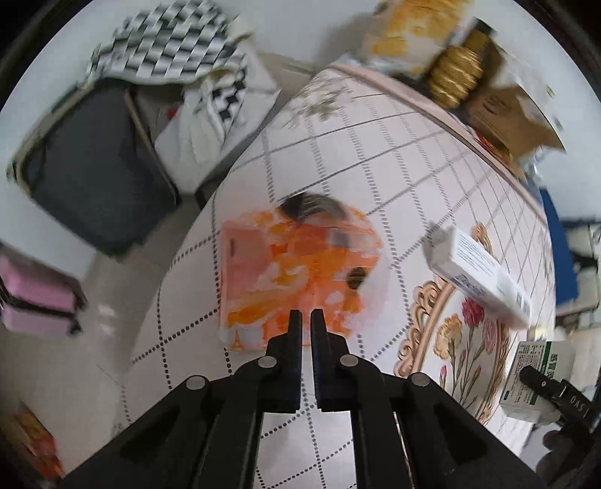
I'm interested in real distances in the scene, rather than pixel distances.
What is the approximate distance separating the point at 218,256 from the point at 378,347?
0.155m

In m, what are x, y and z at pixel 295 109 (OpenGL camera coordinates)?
(-0.011, 0.197, -0.268)

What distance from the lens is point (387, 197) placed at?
24.6cm

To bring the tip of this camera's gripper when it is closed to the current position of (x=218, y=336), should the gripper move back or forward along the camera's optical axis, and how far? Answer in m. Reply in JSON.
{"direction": "forward", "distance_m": 0.030}

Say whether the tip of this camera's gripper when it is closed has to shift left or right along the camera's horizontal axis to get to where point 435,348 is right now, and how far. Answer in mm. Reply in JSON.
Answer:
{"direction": "right", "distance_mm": 137}

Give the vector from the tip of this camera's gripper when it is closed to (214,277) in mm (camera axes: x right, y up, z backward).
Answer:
(-72, 18, -46)

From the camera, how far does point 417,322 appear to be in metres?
0.203

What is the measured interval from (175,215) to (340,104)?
2.929 ft

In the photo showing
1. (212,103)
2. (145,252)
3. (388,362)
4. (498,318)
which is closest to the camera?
(388,362)

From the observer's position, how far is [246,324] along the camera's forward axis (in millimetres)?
150

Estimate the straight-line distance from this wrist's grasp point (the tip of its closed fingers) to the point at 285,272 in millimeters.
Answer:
44

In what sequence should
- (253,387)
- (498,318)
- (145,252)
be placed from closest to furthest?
(253,387)
(498,318)
(145,252)

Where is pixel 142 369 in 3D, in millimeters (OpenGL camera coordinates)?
(-137, -97, -144)

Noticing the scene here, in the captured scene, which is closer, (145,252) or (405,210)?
(405,210)

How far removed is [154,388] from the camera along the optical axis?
140mm

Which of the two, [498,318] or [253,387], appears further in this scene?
[498,318]

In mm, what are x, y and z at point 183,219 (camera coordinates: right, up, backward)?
(-533, 162, -922)

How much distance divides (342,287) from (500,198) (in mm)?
399

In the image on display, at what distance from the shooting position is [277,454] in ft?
0.476

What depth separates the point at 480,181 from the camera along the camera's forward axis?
0.312m

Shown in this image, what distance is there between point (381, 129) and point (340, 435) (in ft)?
1.237

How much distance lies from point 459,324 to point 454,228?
0.109 metres

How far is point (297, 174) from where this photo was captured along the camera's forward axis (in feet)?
0.758

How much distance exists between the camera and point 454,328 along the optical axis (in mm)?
211

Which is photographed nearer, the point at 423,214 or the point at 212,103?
the point at 423,214

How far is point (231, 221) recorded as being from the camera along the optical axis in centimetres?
19.2

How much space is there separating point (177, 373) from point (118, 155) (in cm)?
71.7
